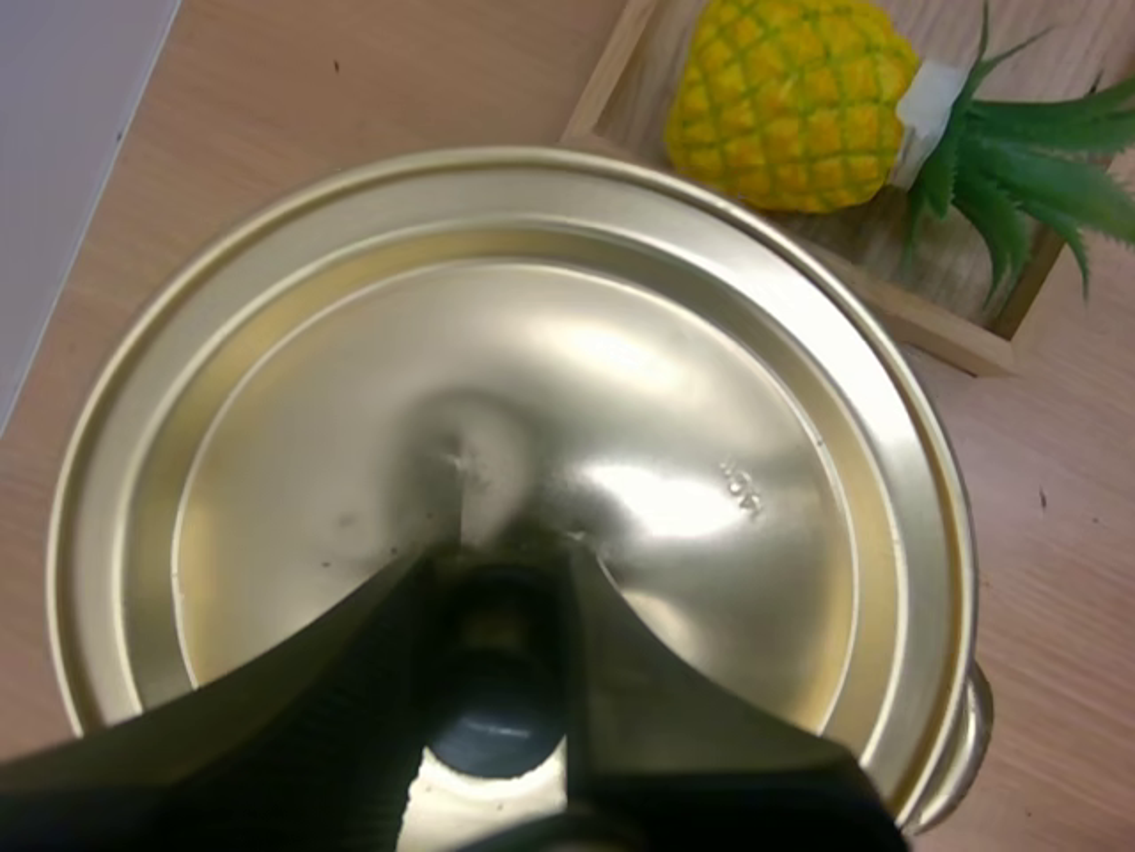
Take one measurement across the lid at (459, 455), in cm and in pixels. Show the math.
Actual span ≈ 16.4 cm
Edge pixels: (84, 414), (966, 511)
Span in the image = √((966 - 84)² + (511 - 414)²) = 887 px
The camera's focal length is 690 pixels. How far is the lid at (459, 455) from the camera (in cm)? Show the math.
Depth = focal length · actual span / span in the image = 690 · 16.4 / 887 = 12.8 cm
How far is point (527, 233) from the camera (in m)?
0.127
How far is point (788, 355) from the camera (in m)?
0.130
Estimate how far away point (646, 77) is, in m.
0.227
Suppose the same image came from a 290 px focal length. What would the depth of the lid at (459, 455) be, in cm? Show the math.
Depth = focal length · actual span / span in the image = 290 · 16.4 / 887 = 5.4 cm
